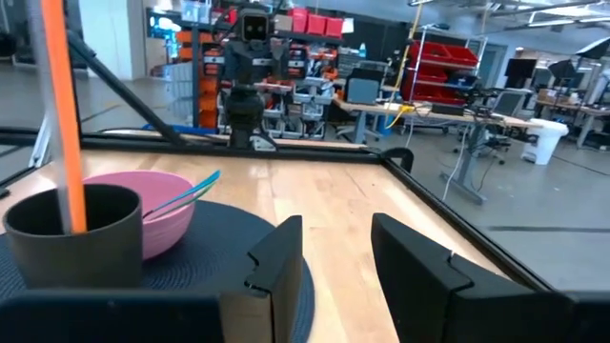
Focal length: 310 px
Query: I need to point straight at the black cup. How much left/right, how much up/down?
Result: 0.146 meters left / 0.064 meters down
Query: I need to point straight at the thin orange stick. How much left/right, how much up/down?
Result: 0.115 meters left / 0.070 meters up
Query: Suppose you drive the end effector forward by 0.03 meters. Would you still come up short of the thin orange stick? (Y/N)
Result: Y
